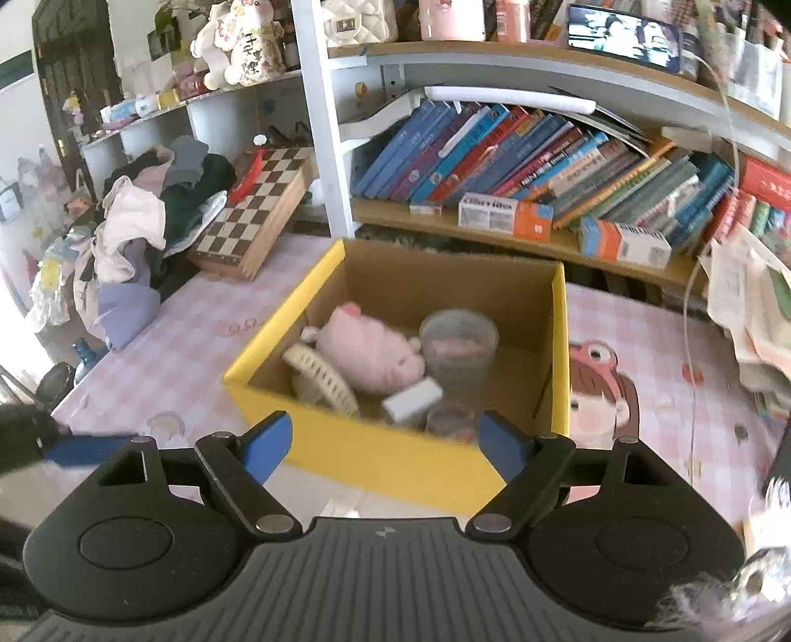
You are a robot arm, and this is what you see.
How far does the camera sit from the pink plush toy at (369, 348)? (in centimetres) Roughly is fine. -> 34 cm
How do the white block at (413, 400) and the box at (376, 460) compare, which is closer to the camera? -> the box
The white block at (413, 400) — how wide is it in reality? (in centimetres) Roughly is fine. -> 3 cm
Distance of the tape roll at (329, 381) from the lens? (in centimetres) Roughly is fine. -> 30 cm
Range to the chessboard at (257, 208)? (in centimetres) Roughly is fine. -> 57 cm
